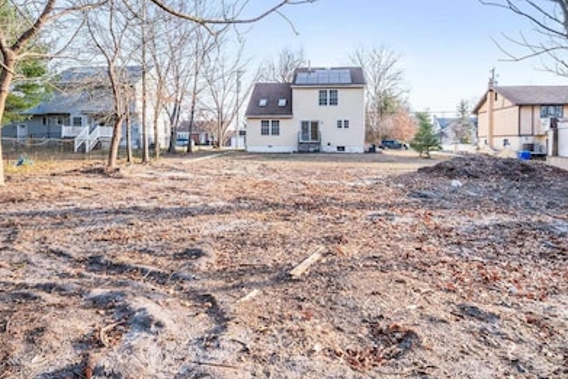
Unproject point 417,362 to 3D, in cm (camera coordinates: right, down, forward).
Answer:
(73, 93, 229)

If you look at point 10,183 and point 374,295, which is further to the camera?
point 10,183

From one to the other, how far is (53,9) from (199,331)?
9.00m

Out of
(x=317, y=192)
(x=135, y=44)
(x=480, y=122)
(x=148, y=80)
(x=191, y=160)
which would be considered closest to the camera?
(x=317, y=192)

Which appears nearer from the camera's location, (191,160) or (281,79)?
(191,160)

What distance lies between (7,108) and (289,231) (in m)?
20.7

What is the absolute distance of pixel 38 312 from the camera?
9.22ft

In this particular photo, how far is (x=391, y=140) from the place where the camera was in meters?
37.8

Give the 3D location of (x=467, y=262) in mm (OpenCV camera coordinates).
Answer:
(1837, 704, 4092)

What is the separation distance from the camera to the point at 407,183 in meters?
11.0

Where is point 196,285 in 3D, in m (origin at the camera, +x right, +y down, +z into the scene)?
(-0.72, 0.77, 3.43)

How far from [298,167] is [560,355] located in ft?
45.9

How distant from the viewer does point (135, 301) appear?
3.01 metres

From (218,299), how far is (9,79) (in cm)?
828

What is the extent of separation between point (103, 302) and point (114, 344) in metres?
0.69

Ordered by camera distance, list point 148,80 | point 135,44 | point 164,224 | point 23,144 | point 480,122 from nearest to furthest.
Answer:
point 164,224, point 135,44, point 148,80, point 23,144, point 480,122

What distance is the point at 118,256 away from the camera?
4.20 m

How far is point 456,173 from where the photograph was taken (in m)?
13.1

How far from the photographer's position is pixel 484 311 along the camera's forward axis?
115 inches

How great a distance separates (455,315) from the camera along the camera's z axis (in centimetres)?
287

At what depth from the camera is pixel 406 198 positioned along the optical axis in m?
8.43

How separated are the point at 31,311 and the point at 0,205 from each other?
5202 mm

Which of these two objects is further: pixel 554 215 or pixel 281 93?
pixel 281 93
